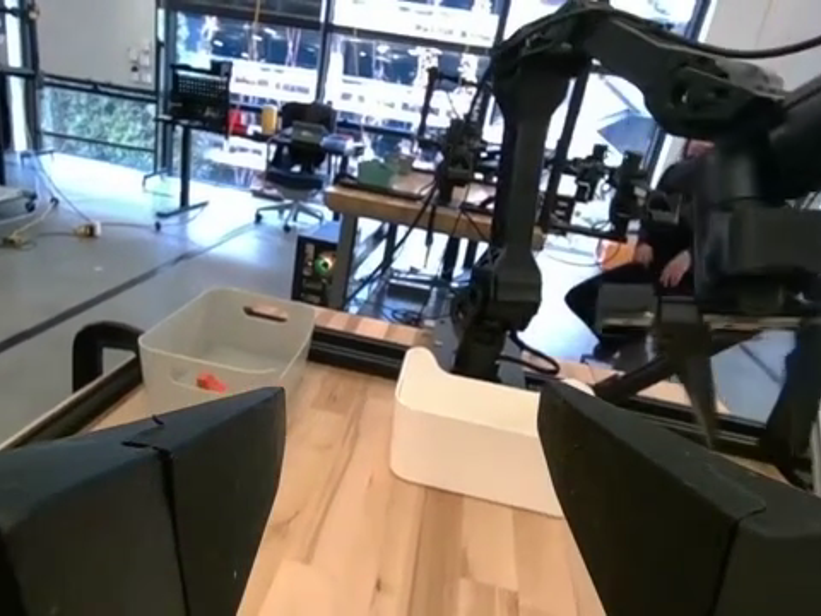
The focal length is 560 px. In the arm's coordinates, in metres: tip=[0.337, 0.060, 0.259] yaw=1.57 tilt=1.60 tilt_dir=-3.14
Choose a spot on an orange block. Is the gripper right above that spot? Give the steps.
Orange block: pixel (207, 382)
Going straight down, the gripper lands: below the picture
Gap right in the picture ≈ -0.127 m
Gap up in the picture ≈ 0.383 m
Picture right, in the arm's axes = (cos(yaw), sin(yaw)) = (cos(1.57), sin(1.57)) = (0.001, 1.000)
Picture up, in the arm's axes = (-sin(yaw), cos(yaw)) = (-1.000, 0.001)
Move = gap right * picture right + gap up * picture up = -0.127 * (0.001, 1.000) + 0.383 * (-1.000, 0.001) = (-0.383, -0.127) m
New position = tip + move = (0.337, 0.060) + (-0.383, -0.127) = (-0.046, -0.067) m
Length of the move = sqrt((-0.383)^2 + (-0.127)^2) = 0.404 m
Lined up (within 0.02 m)? 0.404 >= 0.02, so no
